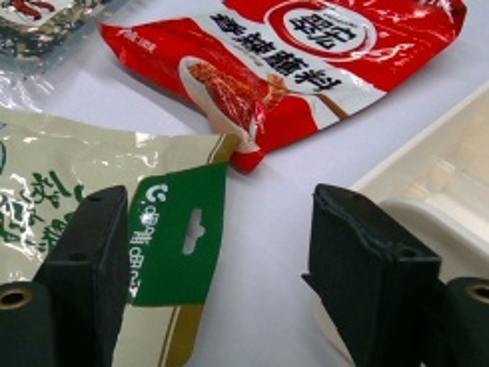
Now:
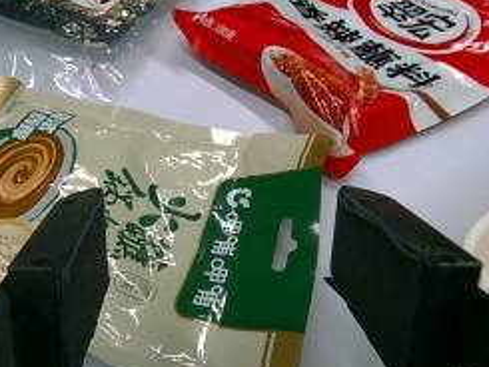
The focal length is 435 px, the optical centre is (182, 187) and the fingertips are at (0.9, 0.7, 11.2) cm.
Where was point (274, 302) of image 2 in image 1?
[181, 281]
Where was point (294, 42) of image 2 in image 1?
[209, 53]
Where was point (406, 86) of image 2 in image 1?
[310, 90]
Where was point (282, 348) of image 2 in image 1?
[184, 318]
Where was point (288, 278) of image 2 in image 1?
[195, 260]
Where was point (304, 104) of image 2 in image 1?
[216, 108]
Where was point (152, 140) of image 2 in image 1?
[79, 145]
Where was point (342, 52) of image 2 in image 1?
[255, 62]
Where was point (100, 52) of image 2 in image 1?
[32, 66]
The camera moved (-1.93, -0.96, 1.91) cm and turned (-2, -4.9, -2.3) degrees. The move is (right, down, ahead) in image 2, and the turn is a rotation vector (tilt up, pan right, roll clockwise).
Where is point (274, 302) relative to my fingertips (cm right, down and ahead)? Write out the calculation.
Match in image 1: (181, 281)
Lens distortion: small
Corrected for the turn = (181, 281) rotated by (2, 4.9, 2.3) degrees = (215, 266)
Parallax in x = 215 - 274 = -59 px
Pixels from centre = 215 - 182 = 33 px
Depth = (focal length * move right - pixels from centre * move ahead) / parallax = (435 * (-1.93) - 33 * 1.91) / (-59) = (-839.55 - 63.03) / (-59) = -902.58 / (-59) = 15.3 cm
Right of the camera = (x - centre x) * depth / focal length = (274 - 182) * 15.3 / 435 = 3.2 cm
Down from the camera = (y - centre y) * depth / focal length = (302 - 187) * 15.3 / 435 = 4.0 cm
From the fingertips = (right, down, depth) - fingertips = (3.2, 4.0, 15.3) - (0.9, 0.7, 11.2) = (2.3, 3.3, 4.1) cm
Between the fingers? no
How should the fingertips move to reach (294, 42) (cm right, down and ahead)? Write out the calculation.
Match in image 1: (209, 53)
Lens distortion: small
Corrected for the turn = (209, 53) rotated by (2, 4.9, 2.3) degrees = (253, 37)
Parallax in x = 253 - 294 = -41 px
Pixels from centre = 253 - 182 = 71 px
Depth = (focal length * move right - pixels from centre * move ahead) / parallax = (435 * (-1.93) - 71 * 1.91) / (-41) = (-839.55 - 135.61) / (-41) = -975.16 / (-41) = 23.8 cm
Right of the camera = (x - centre x) * depth / focal length = (294 - 182) * 23.8 / 435 = 6.1 cm
Down from the camera = (y - centre y) * depth / focal length = (42 - 187) * 23.8 / 435 = -7.9 cm
From the fingertips = (right, down, depth) - fingertips = (6.1, -7.9, 23.8) - (0.9, 0.7, 11.2) = (5.2, -8.6, 12.6) cm
Between the fingers? no
